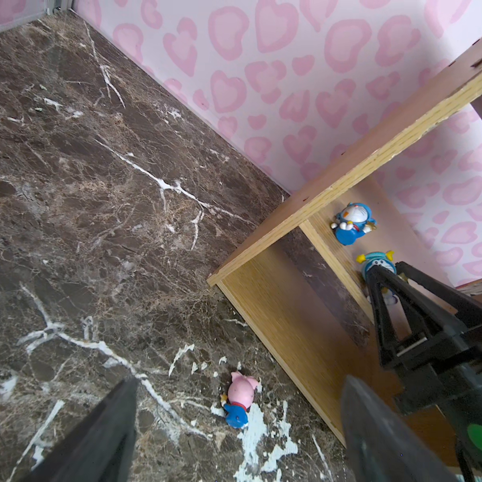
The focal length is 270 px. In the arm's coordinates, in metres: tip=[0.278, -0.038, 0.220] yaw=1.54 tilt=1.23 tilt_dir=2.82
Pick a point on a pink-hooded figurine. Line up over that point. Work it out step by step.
Pink-hooded figurine: pixel (243, 384)
Where the gripper would land: (81, 432)
Gap right in the image ~ 0.149 m
Gap up in the image ~ 0.048 m
Image right, in the arm's axes = (cos(yaw), sin(yaw)) = (cos(1.54), sin(1.54)) = (0.031, 1.000)
Image up, in the arm's axes = (-sin(yaw), cos(yaw)) = (-1.000, 0.031)
Move = gap right * image right + gap up * image up = 0.149 * (0.031, 1.000) + 0.048 * (-1.000, 0.031) = (-0.043, 0.150) m
New position = tip + move = (0.278, -0.038) + (-0.043, 0.150) = (0.235, 0.112) m
Distance to move = sqrt((-0.043)**2 + 0.150**2) = 0.156 m
Lined up before moving (within 0.02 m)? 0.156 >= 0.02, so no
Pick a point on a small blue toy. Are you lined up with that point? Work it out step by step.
Small blue toy: pixel (352, 225)
Where the gripper would land: (81, 432)
Gap right in the image ~ 0.146 m
Gap up in the image ~ 0.155 m
Image right, in the arm's axes = (cos(yaw), sin(yaw)) = (cos(1.54), sin(1.54)) = (0.031, 1.000)
Image up, in the arm's axes = (-sin(yaw), cos(yaw)) = (-1.000, 0.031)
Move = gap right * image right + gap up * image up = 0.146 * (0.031, 1.000) + 0.155 * (-1.000, 0.031) = (-0.150, 0.151) m
New position = tip + move = (0.278, -0.038) + (-0.150, 0.151) = (0.128, 0.113) m
Distance to move = sqrt((-0.150)**2 + 0.151**2) = 0.213 m
Lined up (within 0.02 m)? 0.213 >= 0.02, so no
